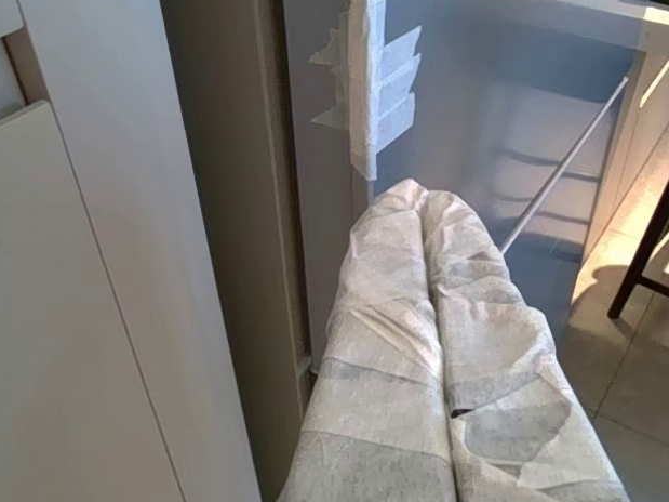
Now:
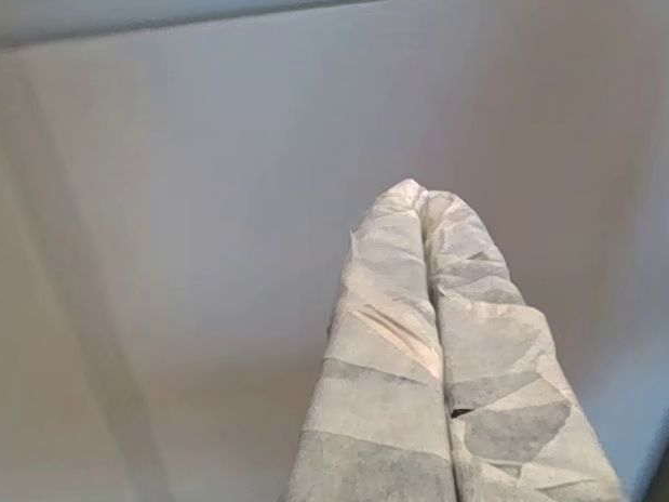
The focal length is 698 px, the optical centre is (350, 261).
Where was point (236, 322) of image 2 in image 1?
[73, 379]
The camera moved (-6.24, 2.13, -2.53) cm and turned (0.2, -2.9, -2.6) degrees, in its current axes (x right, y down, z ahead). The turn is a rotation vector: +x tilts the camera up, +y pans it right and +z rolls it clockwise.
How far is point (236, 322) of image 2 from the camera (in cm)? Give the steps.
In image 1: (73, 379)
Lens distortion: small
Corrected for the turn = (73, 379) rotated by (-0.2, 2.9, 2.6) degrees = (108, 368)
Disparity in x = 108 - 236 = -128 px
Pixels from centre = 108 - 350 = -242 px
Depth = (focal length * move right - pixels from centre * move ahead) / disparity = (698 * (-6.24) - (-242) * (-2.53)) / (-128) = (-4355.52 - 612.26) / (-128) = -4967.78 / (-128) = 38.8 cm
